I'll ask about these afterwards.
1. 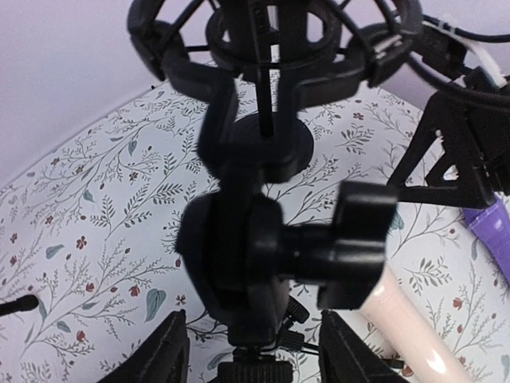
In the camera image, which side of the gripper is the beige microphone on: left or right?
right
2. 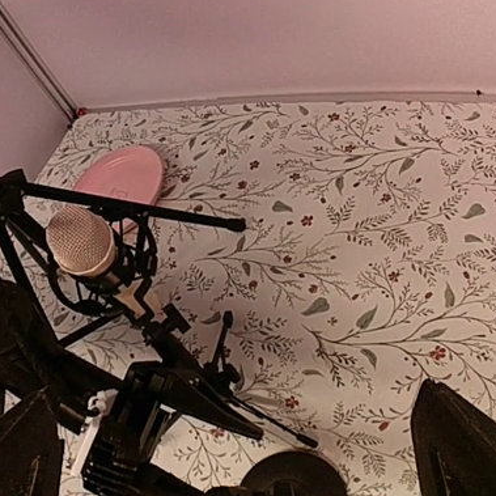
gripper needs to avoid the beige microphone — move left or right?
right
